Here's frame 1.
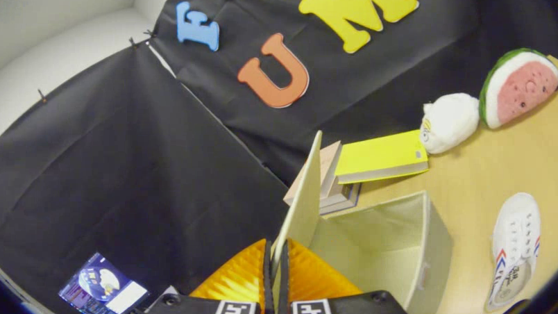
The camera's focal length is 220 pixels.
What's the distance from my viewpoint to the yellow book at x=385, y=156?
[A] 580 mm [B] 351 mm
[A] 580 mm
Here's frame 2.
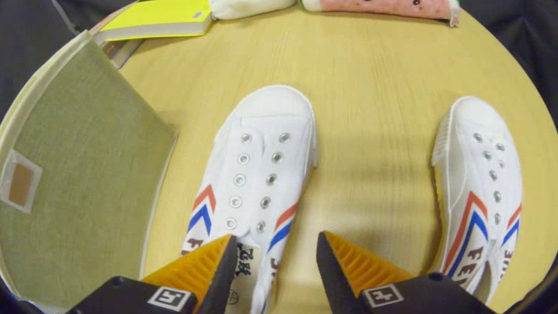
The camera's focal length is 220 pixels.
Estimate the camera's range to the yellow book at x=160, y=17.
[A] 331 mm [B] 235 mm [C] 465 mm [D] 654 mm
[A] 331 mm
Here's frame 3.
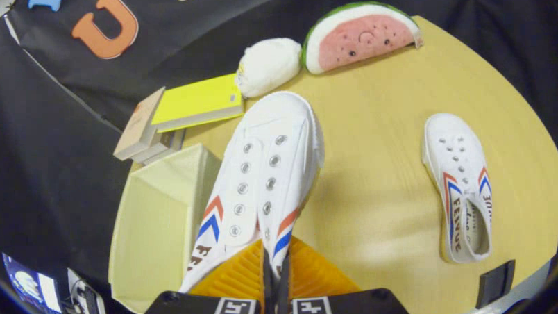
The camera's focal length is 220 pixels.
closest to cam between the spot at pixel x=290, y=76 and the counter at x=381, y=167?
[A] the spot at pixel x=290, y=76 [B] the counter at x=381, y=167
[B] the counter at x=381, y=167
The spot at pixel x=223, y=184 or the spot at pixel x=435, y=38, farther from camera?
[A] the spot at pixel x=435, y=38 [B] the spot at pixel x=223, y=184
[A] the spot at pixel x=435, y=38
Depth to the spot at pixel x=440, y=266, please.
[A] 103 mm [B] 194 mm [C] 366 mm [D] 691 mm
[B] 194 mm
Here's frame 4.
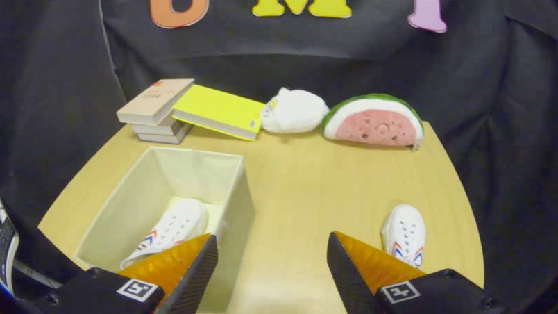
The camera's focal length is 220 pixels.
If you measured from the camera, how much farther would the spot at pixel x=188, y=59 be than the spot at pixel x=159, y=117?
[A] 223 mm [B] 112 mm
[A] 223 mm
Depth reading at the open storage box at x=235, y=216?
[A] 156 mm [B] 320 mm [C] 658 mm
[B] 320 mm
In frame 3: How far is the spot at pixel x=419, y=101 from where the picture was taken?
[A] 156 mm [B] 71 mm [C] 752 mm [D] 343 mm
[D] 343 mm
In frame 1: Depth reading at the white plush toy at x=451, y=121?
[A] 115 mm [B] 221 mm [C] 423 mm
[C] 423 mm
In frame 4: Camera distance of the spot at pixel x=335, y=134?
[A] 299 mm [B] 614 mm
[B] 614 mm
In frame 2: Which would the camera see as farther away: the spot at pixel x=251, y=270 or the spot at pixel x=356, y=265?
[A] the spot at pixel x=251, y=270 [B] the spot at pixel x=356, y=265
[A] the spot at pixel x=251, y=270
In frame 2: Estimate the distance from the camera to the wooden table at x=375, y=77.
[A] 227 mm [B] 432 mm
[A] 227 mm
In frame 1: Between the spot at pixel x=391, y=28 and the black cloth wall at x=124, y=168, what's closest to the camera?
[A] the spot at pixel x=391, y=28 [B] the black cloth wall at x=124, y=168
[A] the spot at pixel x=391, y=28
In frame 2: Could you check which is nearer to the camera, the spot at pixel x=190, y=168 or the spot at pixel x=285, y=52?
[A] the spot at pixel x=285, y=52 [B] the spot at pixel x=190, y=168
[B] the spot at pixel x=190, y=168
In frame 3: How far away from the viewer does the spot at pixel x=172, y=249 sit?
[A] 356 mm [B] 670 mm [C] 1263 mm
[A] 356 mm
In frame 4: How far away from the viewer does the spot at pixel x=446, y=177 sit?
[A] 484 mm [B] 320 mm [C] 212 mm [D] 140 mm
[A] 484 mm
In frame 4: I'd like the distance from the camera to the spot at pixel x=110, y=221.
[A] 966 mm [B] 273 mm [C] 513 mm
[B] 273 mm
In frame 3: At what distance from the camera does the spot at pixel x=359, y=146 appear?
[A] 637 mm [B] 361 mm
[B] 361 mm
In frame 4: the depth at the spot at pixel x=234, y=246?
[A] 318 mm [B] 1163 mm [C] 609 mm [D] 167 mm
[A] 318 mm
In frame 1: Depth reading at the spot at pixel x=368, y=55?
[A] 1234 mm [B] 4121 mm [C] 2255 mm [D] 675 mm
[D] 675 mm
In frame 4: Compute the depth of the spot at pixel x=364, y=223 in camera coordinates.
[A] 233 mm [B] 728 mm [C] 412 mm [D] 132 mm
[C] 412 mm
